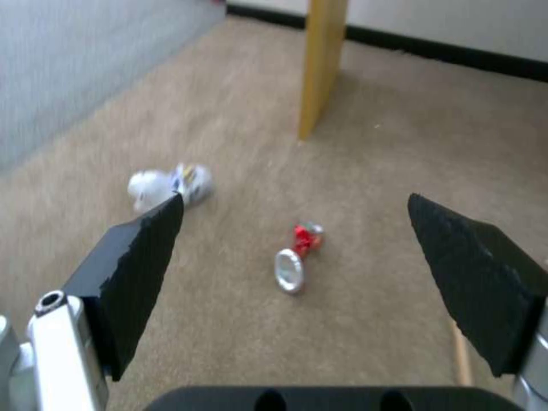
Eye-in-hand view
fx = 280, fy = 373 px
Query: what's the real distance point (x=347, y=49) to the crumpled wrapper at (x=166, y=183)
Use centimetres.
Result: About 85.6 centimeters.
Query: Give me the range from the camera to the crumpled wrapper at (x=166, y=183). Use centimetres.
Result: About 50.4 centimeters.
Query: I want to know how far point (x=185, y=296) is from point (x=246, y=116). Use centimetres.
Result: About 43.6 centimeters.
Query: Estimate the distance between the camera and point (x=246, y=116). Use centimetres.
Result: About 74.9 centimeters.
